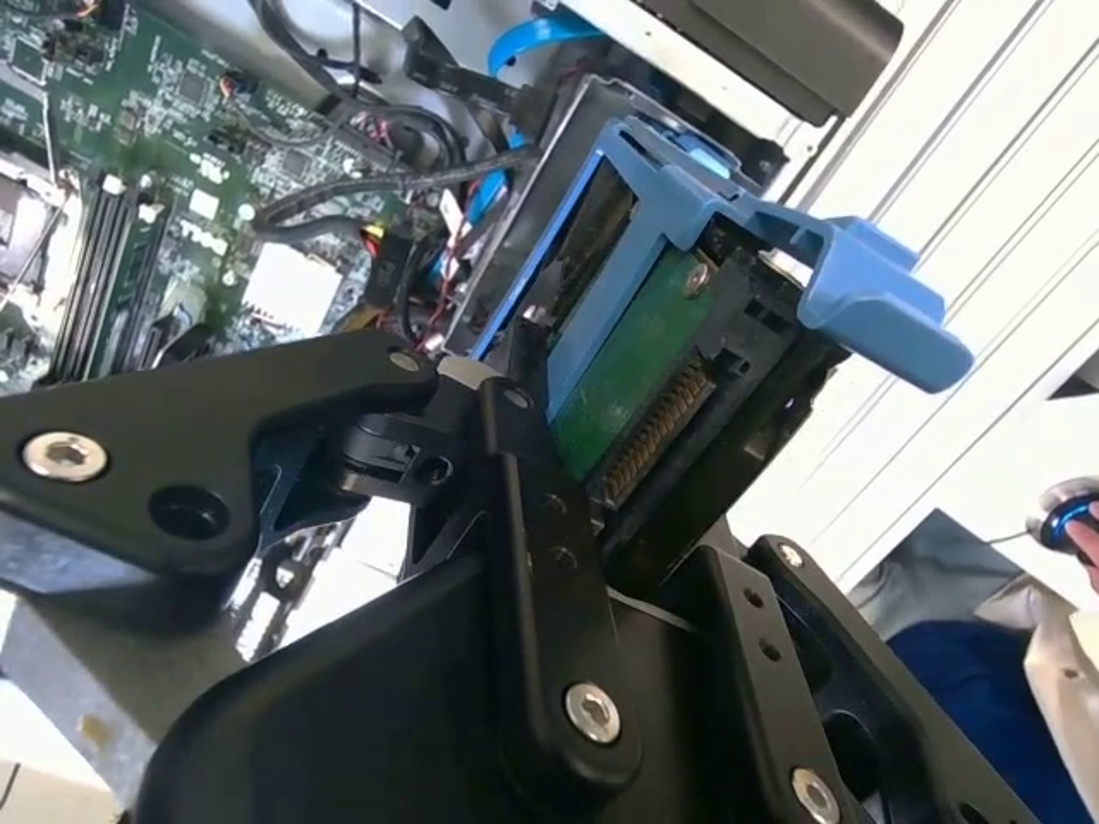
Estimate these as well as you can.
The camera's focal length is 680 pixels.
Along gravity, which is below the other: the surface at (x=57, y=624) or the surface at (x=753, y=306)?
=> the surface at (x=753, y=306)
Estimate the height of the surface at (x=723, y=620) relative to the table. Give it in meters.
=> 0.315 m
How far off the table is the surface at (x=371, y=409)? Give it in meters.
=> 0.295 m
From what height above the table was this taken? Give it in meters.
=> 0.384 m
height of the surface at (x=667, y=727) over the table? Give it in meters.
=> 0.331 m
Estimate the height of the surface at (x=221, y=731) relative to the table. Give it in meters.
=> 0.348 m
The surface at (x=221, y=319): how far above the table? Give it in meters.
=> 0.000 m
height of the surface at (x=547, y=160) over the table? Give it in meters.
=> 0.136 m
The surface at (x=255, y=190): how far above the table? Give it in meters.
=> 0.000 m
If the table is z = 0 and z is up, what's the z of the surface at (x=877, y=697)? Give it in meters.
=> 0.318 m
